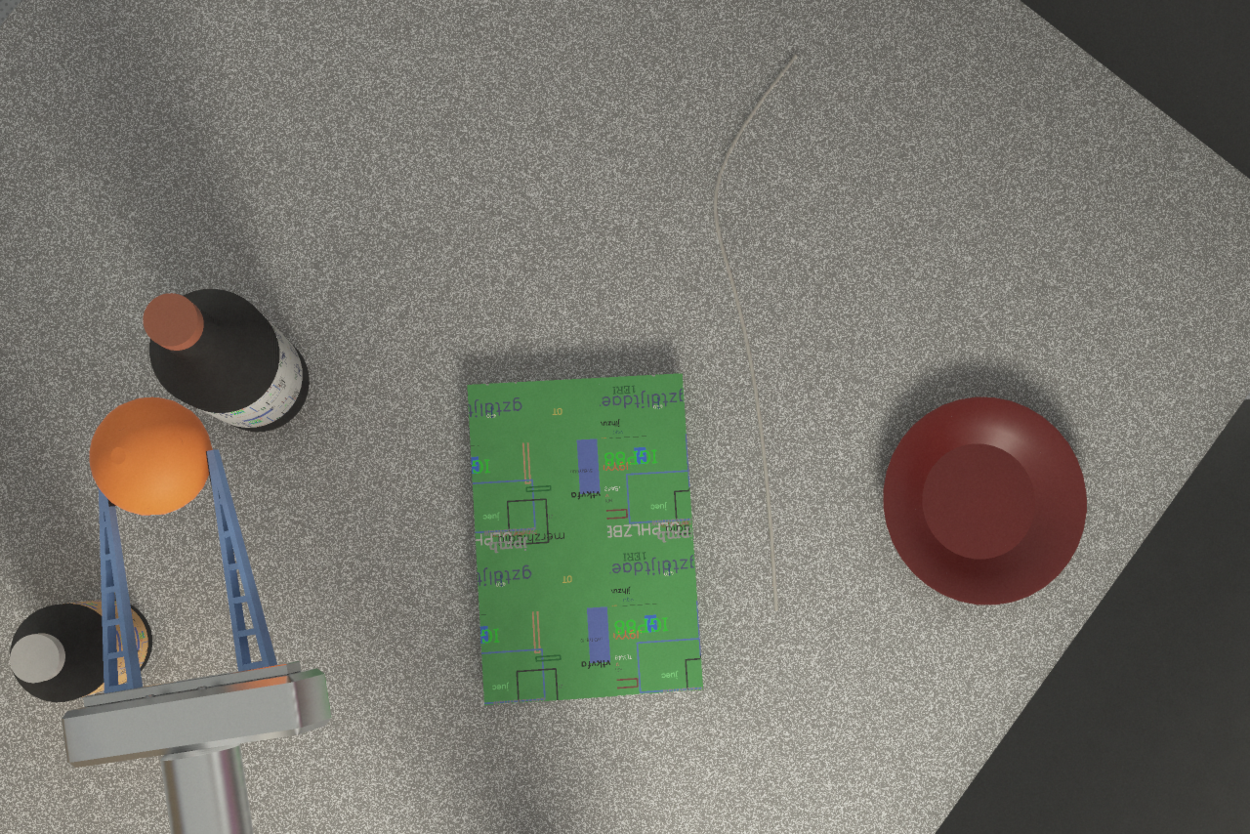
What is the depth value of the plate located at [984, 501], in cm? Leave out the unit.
117.6
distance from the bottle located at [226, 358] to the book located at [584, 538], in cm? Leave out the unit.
32.6
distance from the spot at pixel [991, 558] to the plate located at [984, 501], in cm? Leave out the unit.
4.4
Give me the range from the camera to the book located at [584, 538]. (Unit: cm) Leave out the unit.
113.6
